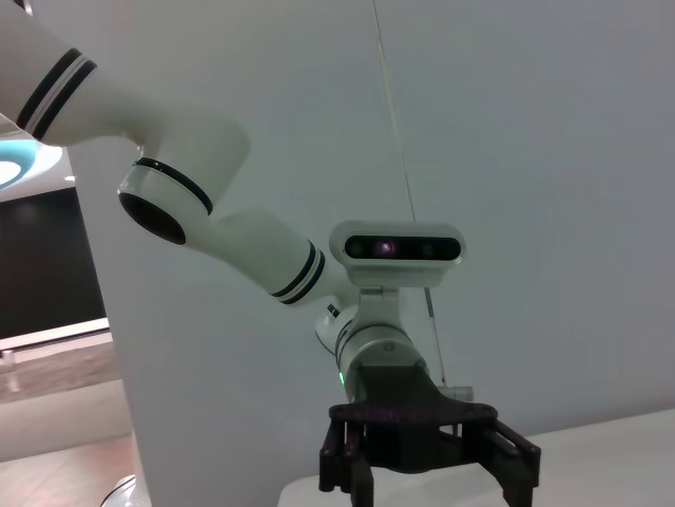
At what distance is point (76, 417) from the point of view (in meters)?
2.760

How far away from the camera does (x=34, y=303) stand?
318.2 centimetres

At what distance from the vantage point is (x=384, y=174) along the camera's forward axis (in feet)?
2.366

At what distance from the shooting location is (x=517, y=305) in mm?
742

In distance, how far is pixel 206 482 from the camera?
2.509 ft

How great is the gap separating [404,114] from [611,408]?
420 mm

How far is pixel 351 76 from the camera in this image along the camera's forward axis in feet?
2.324

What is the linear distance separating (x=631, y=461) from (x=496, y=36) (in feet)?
1.551

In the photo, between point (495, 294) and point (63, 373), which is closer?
point (495, 294)

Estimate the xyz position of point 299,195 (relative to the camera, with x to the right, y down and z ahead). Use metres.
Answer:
(-0.052, -0.067, 0.719)

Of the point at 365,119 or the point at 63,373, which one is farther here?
the point at 63,373

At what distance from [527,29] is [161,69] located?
0.405m

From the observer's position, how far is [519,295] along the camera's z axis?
2.430 ft

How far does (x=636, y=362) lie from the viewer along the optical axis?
755 millimetres

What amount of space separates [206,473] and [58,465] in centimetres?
192.9

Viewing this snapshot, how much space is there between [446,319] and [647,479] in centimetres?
25.3

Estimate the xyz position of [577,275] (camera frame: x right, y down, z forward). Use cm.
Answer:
(26.8, 2.3, 74.1)

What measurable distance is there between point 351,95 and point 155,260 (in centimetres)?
29.1

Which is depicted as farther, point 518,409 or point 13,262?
point 13,262

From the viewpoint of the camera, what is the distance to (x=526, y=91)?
72.0 centimetres

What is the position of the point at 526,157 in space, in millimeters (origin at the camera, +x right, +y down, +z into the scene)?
(206, -110, 726)
